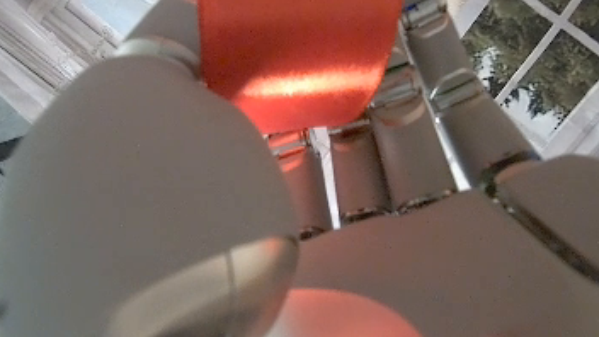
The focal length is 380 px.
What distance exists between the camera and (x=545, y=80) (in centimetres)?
49.9

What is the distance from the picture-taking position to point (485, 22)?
0.49 metres

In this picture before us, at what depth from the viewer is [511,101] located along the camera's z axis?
1.677 ft

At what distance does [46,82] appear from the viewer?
2.150 feet

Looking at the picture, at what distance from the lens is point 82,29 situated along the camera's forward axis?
0.62 m

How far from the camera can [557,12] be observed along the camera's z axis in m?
0.48

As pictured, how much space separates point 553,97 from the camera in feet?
1.65

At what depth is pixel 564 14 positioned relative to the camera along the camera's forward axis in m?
0.48
